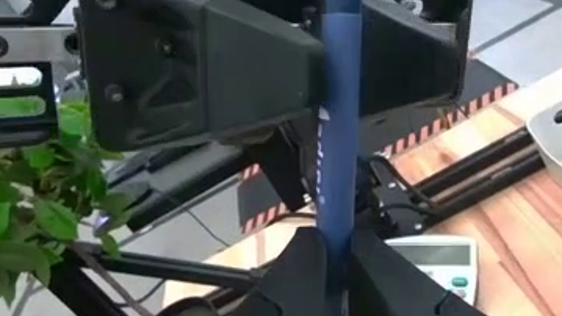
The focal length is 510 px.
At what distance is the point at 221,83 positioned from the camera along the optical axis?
11.7cm

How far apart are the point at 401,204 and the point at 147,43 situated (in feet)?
1.896

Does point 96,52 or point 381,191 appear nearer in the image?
point 96,52

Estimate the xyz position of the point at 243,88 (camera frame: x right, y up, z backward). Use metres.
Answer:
(-0.008, 0.015, -0.112)

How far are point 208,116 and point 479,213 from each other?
58.5 centimetres

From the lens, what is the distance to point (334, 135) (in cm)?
10.1

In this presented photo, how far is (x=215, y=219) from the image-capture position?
2.665m

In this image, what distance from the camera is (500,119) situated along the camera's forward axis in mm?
756

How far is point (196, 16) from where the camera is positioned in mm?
118

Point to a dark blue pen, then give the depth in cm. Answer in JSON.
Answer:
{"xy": [334, 111], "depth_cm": 10.0}

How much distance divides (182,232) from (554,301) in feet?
7.599

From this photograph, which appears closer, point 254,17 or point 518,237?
point 254,17

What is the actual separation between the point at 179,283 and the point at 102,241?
0.254m

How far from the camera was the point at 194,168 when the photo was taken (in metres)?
1.039

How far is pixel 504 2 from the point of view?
10.132 ft

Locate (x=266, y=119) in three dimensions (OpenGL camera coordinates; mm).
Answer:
(-3, 8, -109)

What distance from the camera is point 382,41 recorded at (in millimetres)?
123

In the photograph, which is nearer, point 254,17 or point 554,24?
point 254,17
